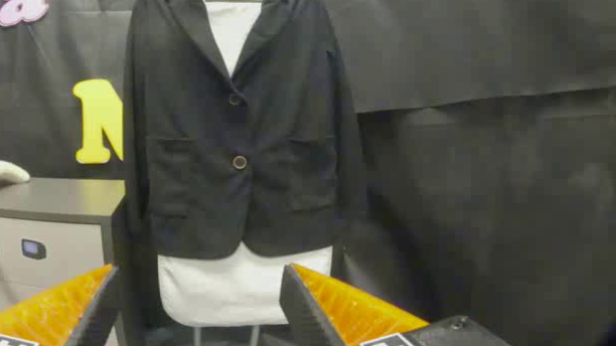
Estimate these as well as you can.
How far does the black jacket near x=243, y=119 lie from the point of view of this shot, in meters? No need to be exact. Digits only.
0.54
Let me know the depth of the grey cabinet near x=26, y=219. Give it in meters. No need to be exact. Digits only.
0.34
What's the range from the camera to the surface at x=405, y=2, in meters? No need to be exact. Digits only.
0.73
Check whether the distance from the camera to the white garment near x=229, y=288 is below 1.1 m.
Yes.
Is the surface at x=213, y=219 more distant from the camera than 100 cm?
No.
